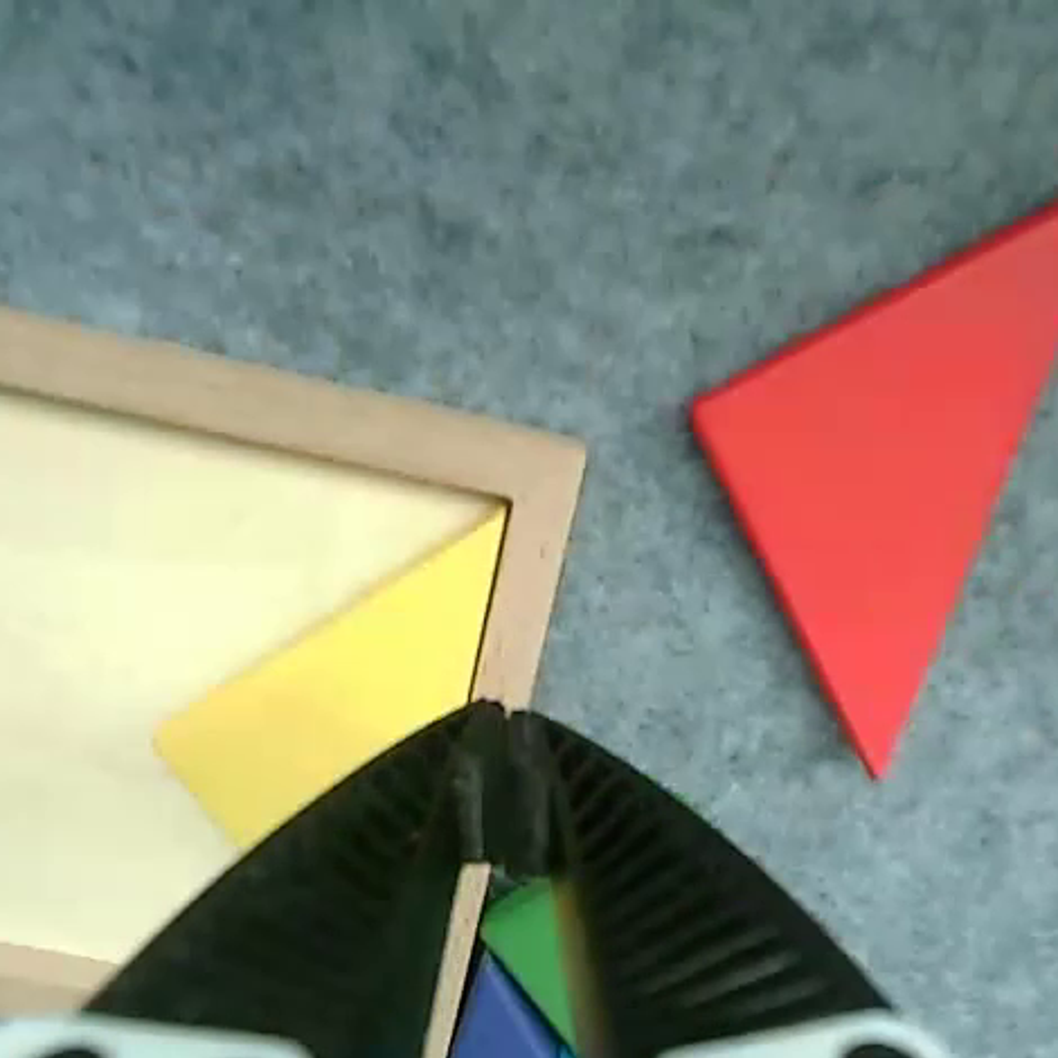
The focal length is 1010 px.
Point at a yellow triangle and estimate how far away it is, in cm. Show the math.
Position in the image: (336, 685)
Opposite edges: (191, 791), (486, 597)
Size in the image = √((486 - 191)² + (791 - 597)²) = 353 px
Real size ≈ 5.9 cm
Distance = focal length × real size / size in the image = 1010 × 5.9 / 353 = 16.9 cm
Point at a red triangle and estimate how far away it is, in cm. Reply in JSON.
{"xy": [912, 440], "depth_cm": 14.9}
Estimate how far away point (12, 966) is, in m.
0.179
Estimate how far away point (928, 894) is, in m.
0.180
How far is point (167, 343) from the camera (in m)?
0.157
